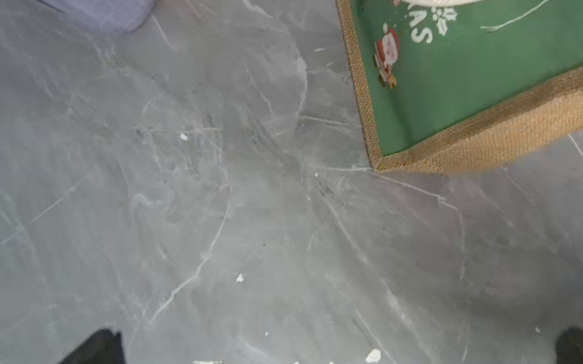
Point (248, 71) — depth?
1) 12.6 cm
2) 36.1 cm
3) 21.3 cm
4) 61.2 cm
2
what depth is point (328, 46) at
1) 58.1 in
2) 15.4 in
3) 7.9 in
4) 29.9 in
2
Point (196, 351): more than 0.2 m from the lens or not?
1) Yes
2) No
1
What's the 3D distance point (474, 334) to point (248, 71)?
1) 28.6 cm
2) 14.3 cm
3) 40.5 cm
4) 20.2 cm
1
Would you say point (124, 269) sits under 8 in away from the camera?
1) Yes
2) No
2
